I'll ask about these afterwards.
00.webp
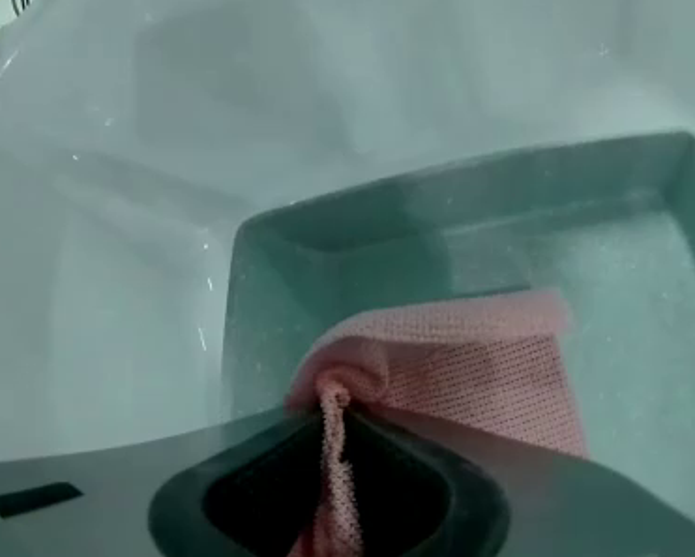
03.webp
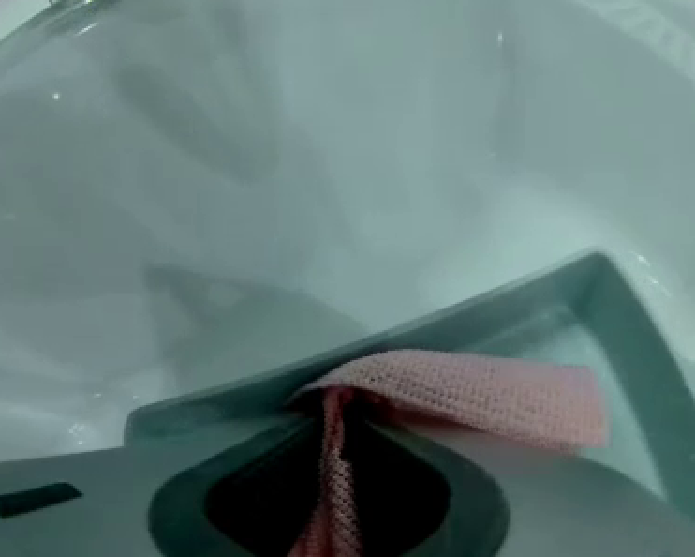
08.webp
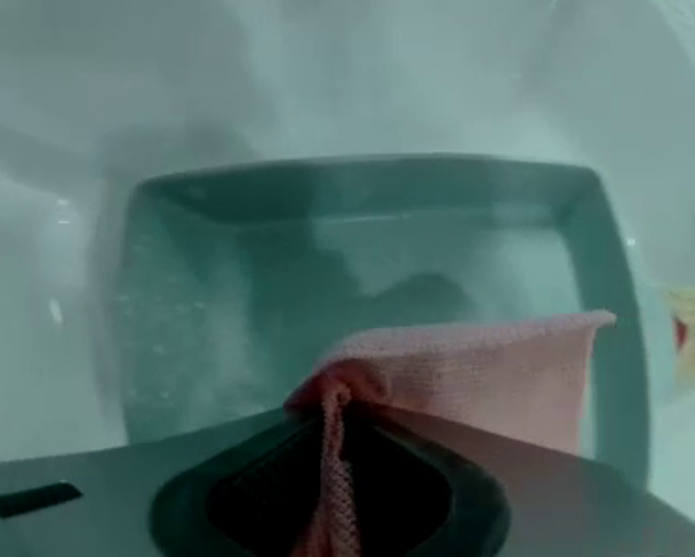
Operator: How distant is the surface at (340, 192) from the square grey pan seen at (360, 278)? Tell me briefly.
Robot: Close to 38 mm.
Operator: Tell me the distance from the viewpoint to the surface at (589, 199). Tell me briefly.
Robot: Estimated at 108 mm.
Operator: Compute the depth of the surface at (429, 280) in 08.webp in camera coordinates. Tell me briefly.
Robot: 125 mm.
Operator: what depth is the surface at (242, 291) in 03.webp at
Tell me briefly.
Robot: Approximately 139 mm.
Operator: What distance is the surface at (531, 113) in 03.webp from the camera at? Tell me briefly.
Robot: Looks like 148 mm.
